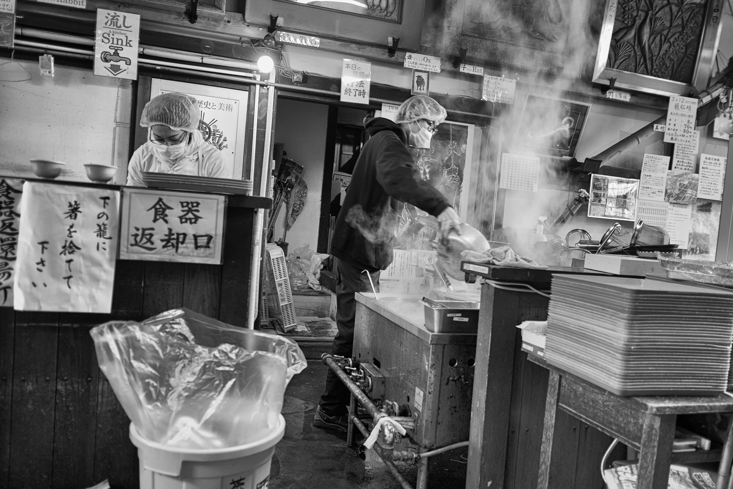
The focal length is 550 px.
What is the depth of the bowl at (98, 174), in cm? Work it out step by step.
Edge pixels: (83, 165), (117, 169)
True size ≈ 10.9 cm
Apparent size = √((117 − 83)² + (169 − 165)²) = 34 px
Depth = focal length × true size ÷ apparent size = 550 × 10.9 ÷ 34 = 176.3 cm
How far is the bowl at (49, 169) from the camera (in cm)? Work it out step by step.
Edge pixels: (30, 160), (64, 165)
True size ≈ 13.5 cm
Apparent size = √((64 − 30)² + (165 − 160)²) = 34 px
Depth = focal length × true size ÷ apparent size = 550 × 13.5 ÷ 34 = 218.4 cm
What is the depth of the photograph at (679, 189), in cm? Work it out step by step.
Edge pixels: (665, 187), (697, 187)
True size ≈ 27.4 cm
Apparent size = 697 − 665 = 32 px
Depth = focal length × true size ÷ apparent size = 550 × 27.4 ÷ 32 = 470.9 cm
